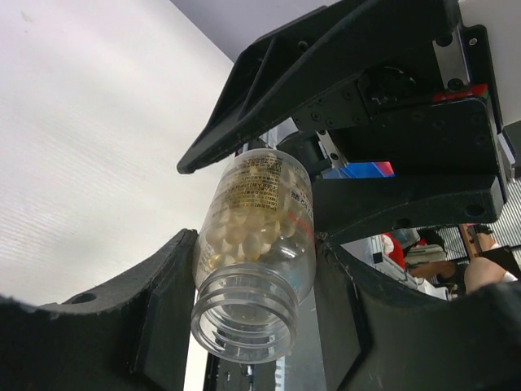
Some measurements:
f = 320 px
Teleop here, how wide is the vial so I can set the jaws, in inches?
About 1.9 inches.
Before I go further, how long is the vial, in inches?
About 3.7 inches.
I'd like the distance from the camera to the vial. I need it in inches.
About 4.3 inches.
